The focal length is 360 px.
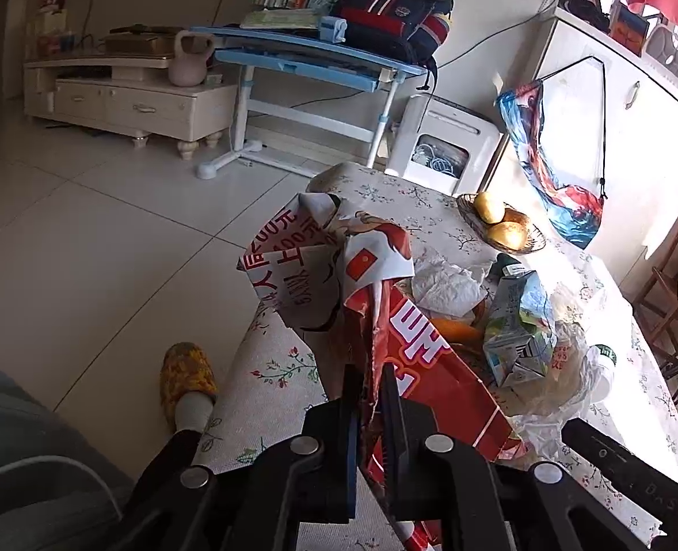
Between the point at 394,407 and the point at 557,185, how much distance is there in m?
1.290

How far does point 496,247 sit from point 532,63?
1.039 metres

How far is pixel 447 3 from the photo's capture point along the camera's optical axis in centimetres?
85.3

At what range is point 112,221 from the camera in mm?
954

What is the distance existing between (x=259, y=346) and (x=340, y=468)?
176 millimetres

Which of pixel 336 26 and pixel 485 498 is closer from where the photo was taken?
pixel 485 498

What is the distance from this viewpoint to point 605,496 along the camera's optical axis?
0.182 metres

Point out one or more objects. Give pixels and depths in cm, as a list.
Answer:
- blue desk [307, 56]: 96.9 cm
- TV cabinet [134, 96]: 120.7 cm

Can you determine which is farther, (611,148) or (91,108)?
(91,108)

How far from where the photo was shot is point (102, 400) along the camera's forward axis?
0.550m

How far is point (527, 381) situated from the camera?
240 mm

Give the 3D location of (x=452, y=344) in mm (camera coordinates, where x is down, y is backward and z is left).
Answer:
(56, -276, -93)

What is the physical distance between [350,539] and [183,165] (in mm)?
1440

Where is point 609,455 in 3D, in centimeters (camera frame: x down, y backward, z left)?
(9.6, -13.0, -14.3)

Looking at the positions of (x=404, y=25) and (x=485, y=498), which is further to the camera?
(x=404, y=25)

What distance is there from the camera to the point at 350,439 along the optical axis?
3.13 inches

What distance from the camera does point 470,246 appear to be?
425 millimetres

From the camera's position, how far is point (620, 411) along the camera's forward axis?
0.842 ft
